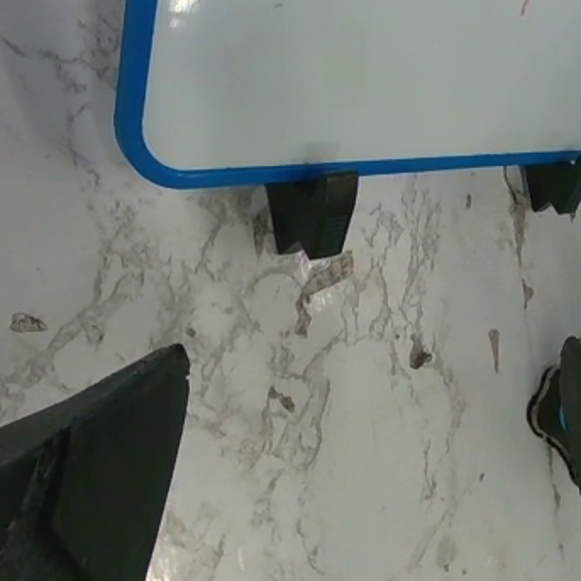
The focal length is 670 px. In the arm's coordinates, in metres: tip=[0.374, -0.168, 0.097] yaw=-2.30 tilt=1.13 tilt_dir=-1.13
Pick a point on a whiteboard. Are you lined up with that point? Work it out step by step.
Whiteboard: pixel (329, 19)
Where the gripper would land, going straight down: (201, 357)
Gap right in the image ≈ 0.007 m
Gap up in the image ≈ 0.094 m
Image right, in the arm's axes = (cos(yaw), sin(yaw)) = (cos(-2.30), sin(-2.30)) = (-0.666, -0.746)
Image up, in the arm's axes = (-sin(yaw), cos(yaw)) = (0.746, -0.666)
Move = gap right * image right + gap up * image up = 0.007 * (-0.666, -0.746) + 0.094 * (0.746, -0.666) = (0.065, -0.068) m
Goal = tip + move = (0.374, -0.168) + (0.065, -0.068) = (0.439, -0.236) m
Distance to move = sqrt(0.065^2 + (-0.068)^2) = 0.094 m
Lined up (within 0.02 m)? 0.094 >= 0.02, so no
